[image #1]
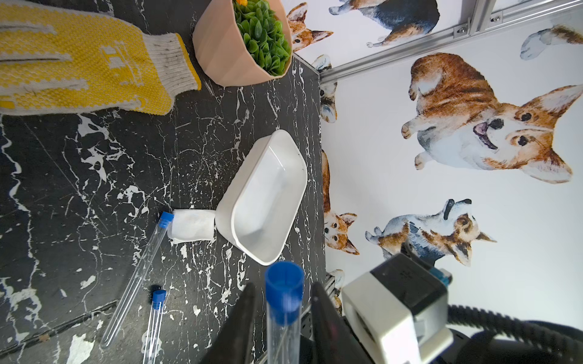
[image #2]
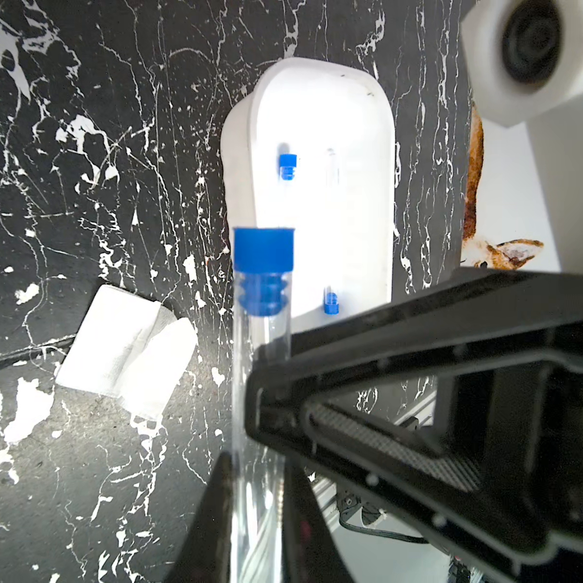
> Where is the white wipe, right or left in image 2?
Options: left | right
left
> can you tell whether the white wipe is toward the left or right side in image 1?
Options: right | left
left
